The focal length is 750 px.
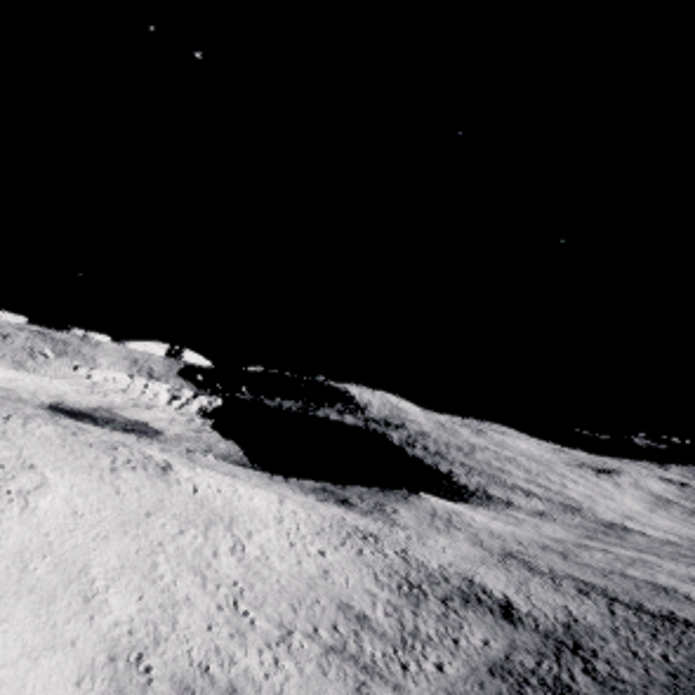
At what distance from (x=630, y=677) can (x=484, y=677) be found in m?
14.2

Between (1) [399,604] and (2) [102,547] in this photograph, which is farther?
(1) [399,604]

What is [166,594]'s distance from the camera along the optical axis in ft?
173

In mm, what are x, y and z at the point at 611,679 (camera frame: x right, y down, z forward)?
(21964, 27963, 57370)

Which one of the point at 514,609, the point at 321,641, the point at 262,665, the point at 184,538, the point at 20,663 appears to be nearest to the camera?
the point at 20,663

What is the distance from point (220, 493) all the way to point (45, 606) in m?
29.5

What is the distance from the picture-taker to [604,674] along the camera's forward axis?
191 ft

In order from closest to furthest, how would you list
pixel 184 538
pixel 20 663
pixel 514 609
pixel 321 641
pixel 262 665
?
pixel 20 663 → pixel 262 665 → pixel 321 641 → pixel 184 538 → pixel 514 609

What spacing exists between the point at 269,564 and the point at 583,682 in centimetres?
2796

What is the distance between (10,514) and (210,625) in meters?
14.6

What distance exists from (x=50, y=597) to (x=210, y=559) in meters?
15.5

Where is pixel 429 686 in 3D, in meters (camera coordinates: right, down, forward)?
(6.04, 24.70, 51.82)

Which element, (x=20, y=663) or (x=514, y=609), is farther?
(x=514, y=609)

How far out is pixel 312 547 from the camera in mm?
72770

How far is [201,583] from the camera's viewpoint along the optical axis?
185ft

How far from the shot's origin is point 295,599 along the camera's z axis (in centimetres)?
6000

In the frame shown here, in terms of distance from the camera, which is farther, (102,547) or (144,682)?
(102,547)

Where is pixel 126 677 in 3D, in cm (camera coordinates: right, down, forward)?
(-1184, 1857, 4297)

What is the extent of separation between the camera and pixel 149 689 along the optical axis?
1680 inches

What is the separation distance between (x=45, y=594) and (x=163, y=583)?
890cm

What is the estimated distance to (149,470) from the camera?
7226 centimetres

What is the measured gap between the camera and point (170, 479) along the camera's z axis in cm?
7225

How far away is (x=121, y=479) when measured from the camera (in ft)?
218
